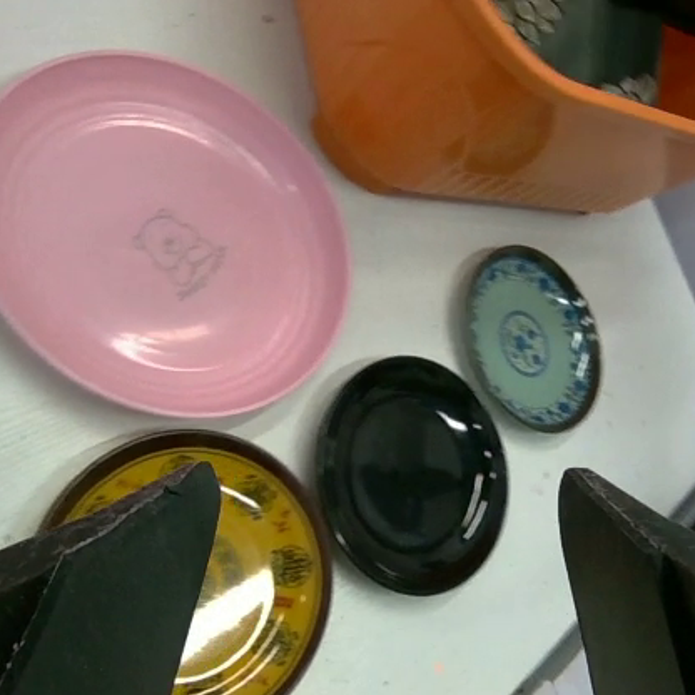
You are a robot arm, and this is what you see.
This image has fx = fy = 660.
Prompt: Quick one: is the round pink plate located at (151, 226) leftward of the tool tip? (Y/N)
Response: Y.

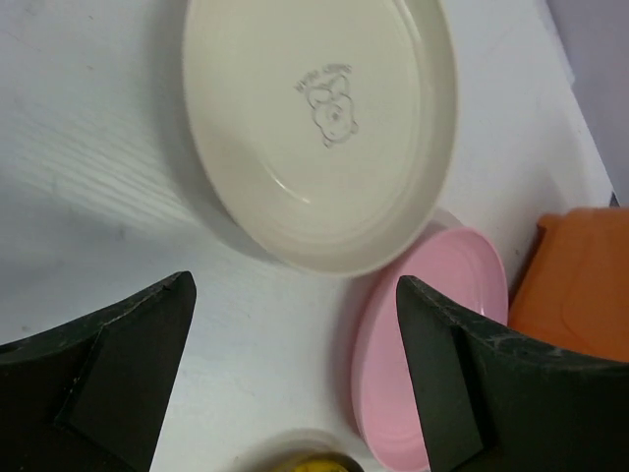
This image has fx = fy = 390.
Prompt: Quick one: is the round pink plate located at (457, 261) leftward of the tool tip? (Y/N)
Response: N.

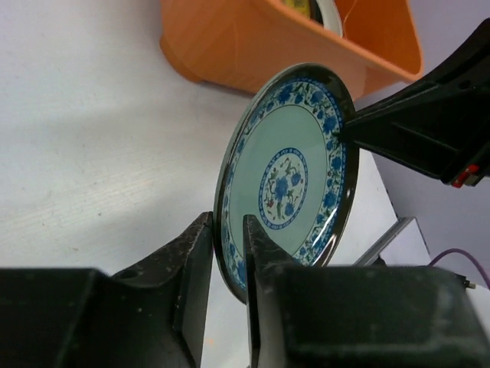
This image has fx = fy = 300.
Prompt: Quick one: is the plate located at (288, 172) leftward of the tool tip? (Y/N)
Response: N.

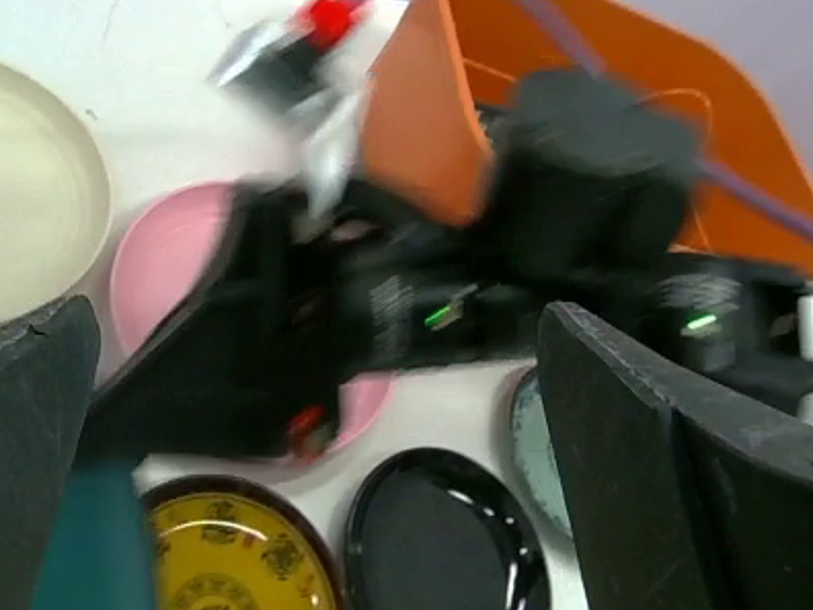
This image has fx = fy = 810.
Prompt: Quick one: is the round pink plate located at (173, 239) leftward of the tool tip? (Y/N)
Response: Y.

